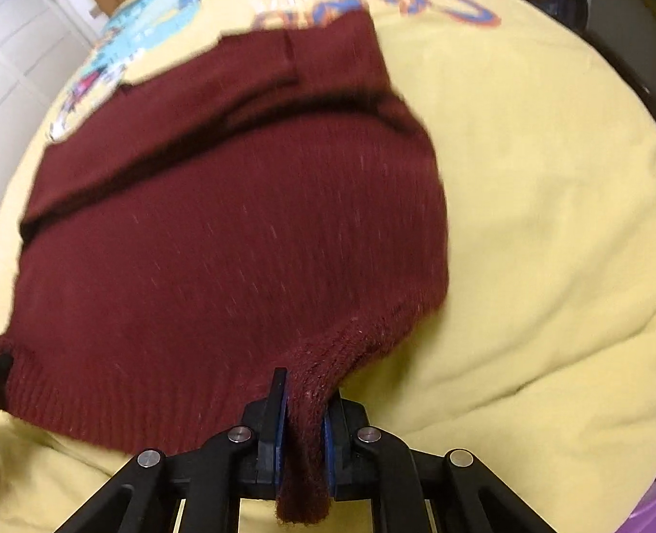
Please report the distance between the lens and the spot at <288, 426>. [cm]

8.4 centimeters

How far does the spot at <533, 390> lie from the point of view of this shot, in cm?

12.9 centimeters

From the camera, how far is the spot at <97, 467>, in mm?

139 millimeters

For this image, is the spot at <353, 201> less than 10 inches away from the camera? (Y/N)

Y

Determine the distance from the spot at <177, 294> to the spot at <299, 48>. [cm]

25.2 centimeters

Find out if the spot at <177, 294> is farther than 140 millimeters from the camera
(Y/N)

Y

